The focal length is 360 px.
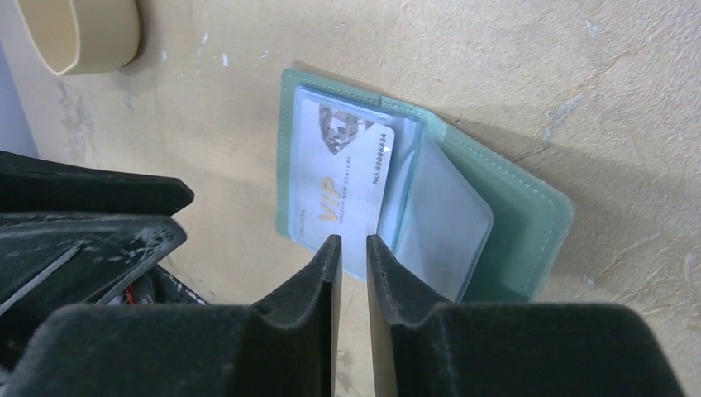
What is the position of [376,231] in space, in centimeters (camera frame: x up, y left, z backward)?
(-1.4, -1.0, -17.9)

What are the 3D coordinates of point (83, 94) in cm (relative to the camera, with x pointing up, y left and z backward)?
(11.3, 28.0, -36.4)

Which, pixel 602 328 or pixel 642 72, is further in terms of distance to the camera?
pixel 642 72

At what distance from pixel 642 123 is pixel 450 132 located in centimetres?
6.4

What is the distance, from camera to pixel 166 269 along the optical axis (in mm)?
386

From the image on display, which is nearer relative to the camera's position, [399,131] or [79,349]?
[79,349]

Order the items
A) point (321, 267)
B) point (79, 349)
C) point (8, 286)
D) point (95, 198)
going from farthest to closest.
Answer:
point (95, 198) → point (8, 286) → point (321, 267) → point (79, 349)

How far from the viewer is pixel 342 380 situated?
0.259m

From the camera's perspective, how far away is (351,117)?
16.4 centimetres

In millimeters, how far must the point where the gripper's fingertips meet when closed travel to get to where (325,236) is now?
54

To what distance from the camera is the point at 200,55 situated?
0.231m

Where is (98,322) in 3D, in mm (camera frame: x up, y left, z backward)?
(-11, 24, -33)

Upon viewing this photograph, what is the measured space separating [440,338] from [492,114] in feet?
0.402

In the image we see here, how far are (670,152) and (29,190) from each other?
0.785 ft

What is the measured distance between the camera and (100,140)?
14.88 inches

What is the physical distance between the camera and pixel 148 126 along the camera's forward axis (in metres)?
0.305

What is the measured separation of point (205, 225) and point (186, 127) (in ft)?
0.270

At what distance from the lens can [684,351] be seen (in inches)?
4.96

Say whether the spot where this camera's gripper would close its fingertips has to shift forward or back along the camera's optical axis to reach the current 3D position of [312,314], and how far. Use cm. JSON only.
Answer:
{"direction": "back", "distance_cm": 8.1}

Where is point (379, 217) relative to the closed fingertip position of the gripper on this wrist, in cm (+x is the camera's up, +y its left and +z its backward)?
(0.9, -1.2, -2.5)

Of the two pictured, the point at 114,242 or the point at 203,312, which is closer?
the point at 203,312

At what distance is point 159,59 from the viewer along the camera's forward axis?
0.855 ft

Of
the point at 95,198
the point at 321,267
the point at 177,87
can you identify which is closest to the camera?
the point at 321,267

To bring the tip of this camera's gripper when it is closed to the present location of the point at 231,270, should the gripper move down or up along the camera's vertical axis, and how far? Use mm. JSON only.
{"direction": "down", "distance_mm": 40}

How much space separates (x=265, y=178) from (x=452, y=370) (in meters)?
0.215

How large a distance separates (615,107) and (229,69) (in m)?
0.199

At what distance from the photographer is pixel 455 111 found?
14.6cm
